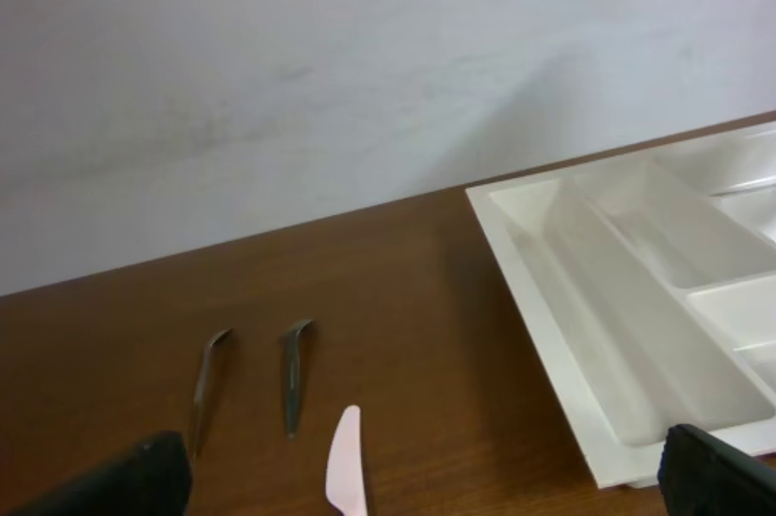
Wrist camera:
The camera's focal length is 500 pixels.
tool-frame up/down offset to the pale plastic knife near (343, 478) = Down 161mm.
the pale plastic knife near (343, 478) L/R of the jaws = Left.
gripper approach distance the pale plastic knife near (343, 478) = 139mm.
